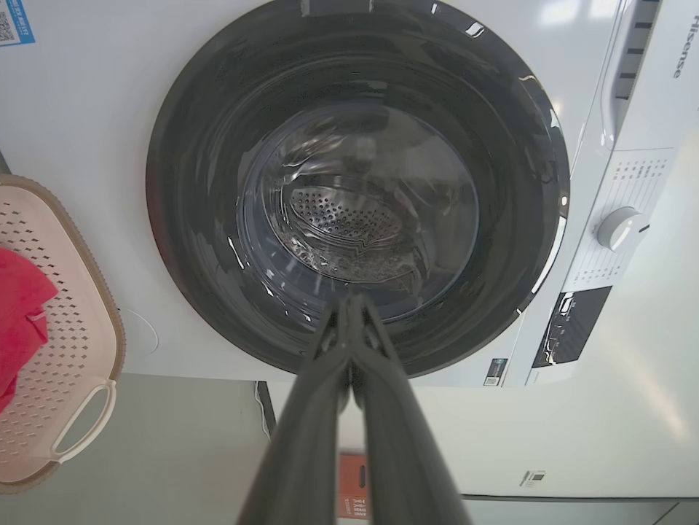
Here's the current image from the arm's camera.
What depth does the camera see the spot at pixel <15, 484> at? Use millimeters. about 352 mm
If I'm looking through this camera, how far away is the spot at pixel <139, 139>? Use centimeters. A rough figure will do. about 40 cm
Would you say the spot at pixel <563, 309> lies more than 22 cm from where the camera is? yes
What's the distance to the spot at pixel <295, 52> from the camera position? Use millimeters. about 321 mm
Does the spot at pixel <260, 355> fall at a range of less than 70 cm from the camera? yes
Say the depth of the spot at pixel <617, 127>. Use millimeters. about 354 mm
